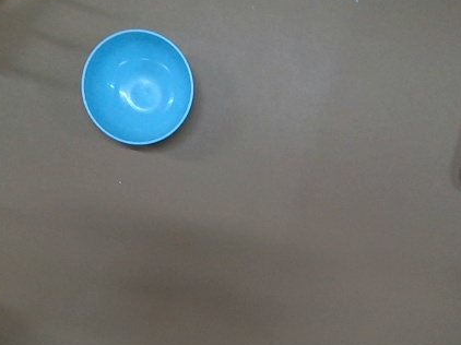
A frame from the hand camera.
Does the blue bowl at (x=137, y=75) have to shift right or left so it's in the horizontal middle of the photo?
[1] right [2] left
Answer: [1] right
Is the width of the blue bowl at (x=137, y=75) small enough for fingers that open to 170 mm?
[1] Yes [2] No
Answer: [1] Yes
